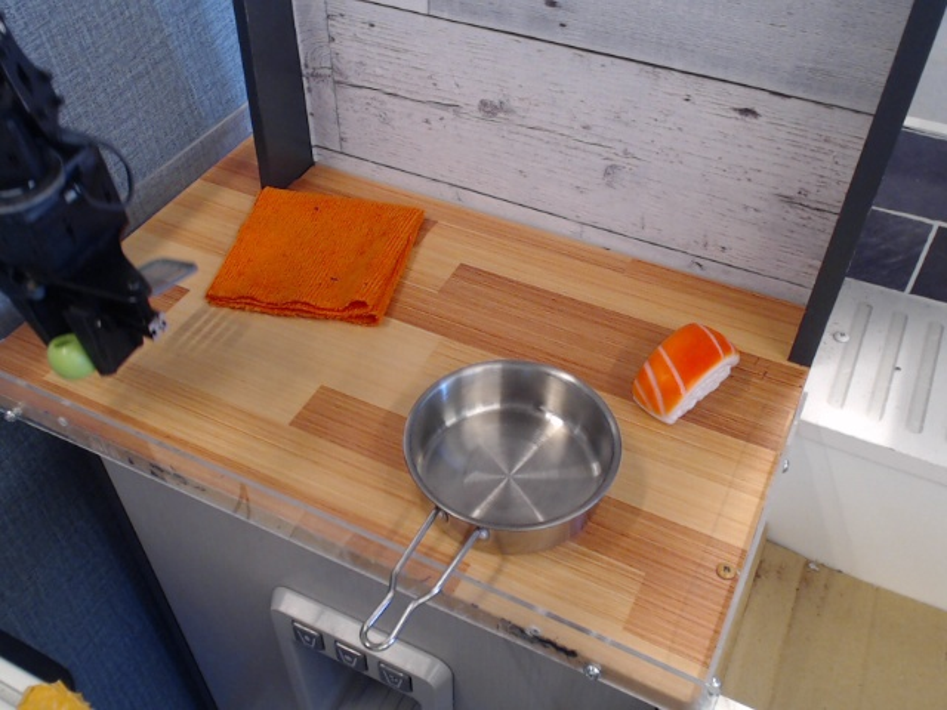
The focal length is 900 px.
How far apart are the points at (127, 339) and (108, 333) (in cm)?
2.9
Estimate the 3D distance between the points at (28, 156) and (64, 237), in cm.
4.4
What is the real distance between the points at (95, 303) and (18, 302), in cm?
4.6
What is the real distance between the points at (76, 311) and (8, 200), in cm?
6.1
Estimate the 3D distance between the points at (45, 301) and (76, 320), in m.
0.03
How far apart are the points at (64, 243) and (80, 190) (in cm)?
2.3
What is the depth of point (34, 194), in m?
0.35
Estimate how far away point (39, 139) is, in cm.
34.9
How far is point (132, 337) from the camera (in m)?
0.44
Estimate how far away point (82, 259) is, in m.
0.39
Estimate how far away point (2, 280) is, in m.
0.41
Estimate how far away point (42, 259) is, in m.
0.37
